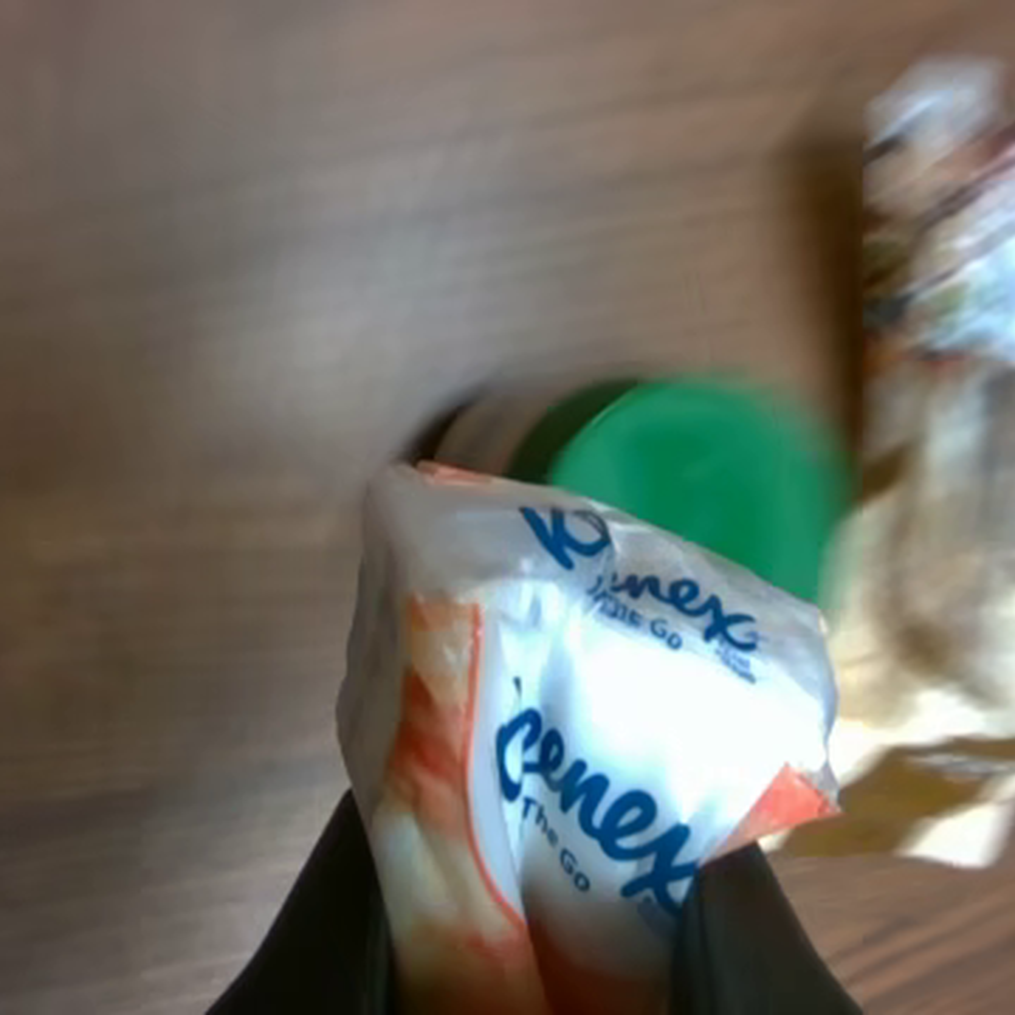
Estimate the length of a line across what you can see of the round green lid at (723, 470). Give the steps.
Actual size: about 6.0 cm
Edges: (566, 403), (838, 519)
Size in the image = sqrt((838 - 566)^2 + (519 - 403)^2) = 296 px
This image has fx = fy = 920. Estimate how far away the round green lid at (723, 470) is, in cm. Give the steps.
Depth = focal length * actual size / size in the image = 920 * 6.0 / 296 = 18.6 cm
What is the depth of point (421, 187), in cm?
23.5
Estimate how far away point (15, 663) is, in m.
0.219
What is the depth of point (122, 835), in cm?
23.2
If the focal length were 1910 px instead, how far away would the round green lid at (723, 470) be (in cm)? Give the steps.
Depth = focal length * actual size / size in the image = 1910 * 6.0 / 296 = 38.7 cm
